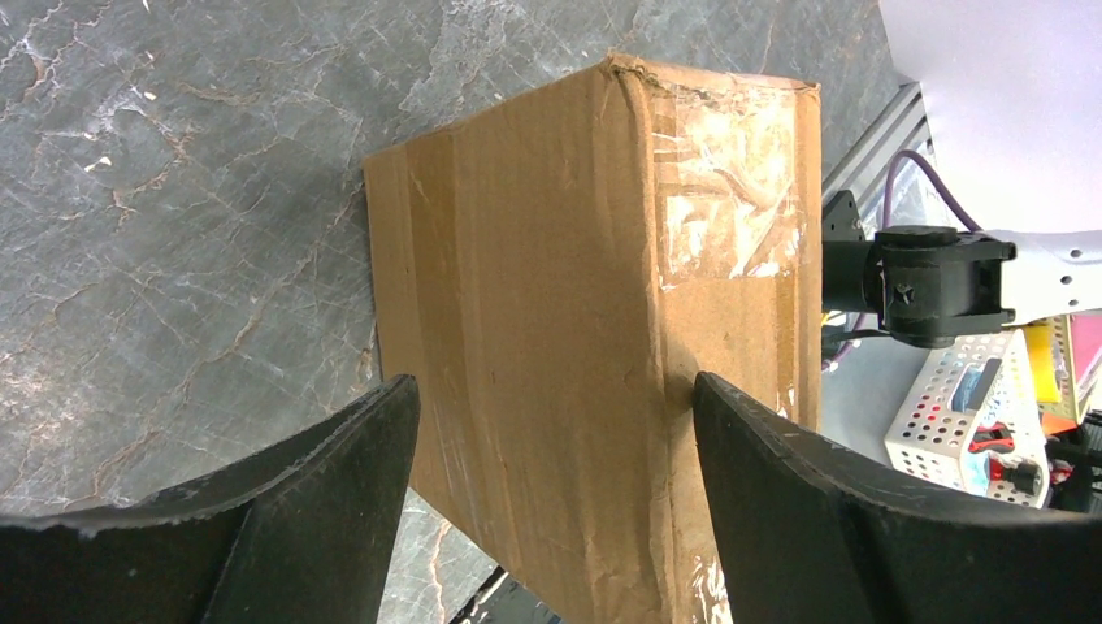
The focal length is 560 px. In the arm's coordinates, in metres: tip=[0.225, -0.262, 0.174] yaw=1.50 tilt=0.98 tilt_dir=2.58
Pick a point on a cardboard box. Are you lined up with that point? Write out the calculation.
Cardboard box: pixel (594, 220)
Spot straight below the gripper: (494, 368)
Gap right in the image ≈ 0.002 m
Gap up in the image ≈ 0.041 m
Image right, in the arm's axes = (cos(yaw), sin(yaw)) = (cos(1.50), sin(1.50)) = (0.071, 0.997)
Image up, in the arm's axes = (-sin(yaw), cos(yaw)) = (-0.997, 0.071)
Move = gap right · image right + gap up · image up = 0.002 · (0.071, 0.997) + 0.041 · (-0.997, 0.071) = (-0.041, 0.005) m
Goal = tip + move = (0.225, -0.262) + (-0.041, 0.005) = (0.184, -0.257) m
Length of the move = √((-0.041)² + 0.005²) = 0.041 m
Lined up (within 0.02 m)? 0.041 ≥ 0.02, so no
